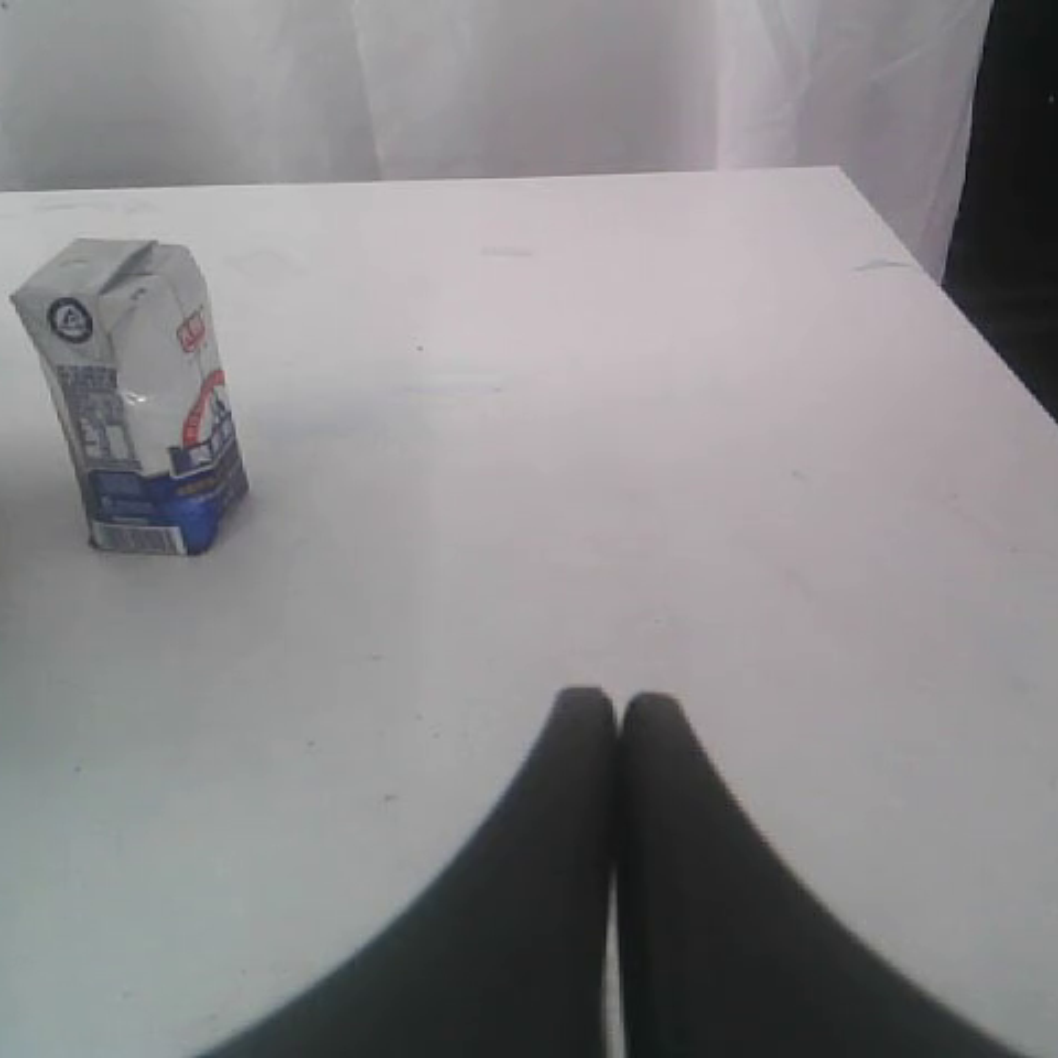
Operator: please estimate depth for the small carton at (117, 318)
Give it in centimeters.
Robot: 34.3 cm or so.
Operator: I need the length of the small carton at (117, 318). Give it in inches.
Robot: I'd guess 4.4 in.
